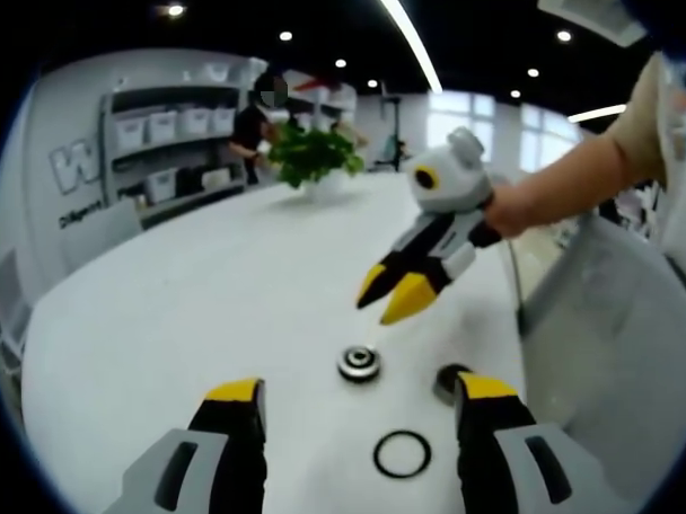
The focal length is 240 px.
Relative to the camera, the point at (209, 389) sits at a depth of 189 millimeters.
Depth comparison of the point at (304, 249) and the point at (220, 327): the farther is the point at (304, 249).
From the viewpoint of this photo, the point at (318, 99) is 2982 millimeters away.
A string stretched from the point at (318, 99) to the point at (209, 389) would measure 3730 millimeters.
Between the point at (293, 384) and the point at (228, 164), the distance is 3039 millimeters.
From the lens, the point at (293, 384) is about 205 millimeters away.
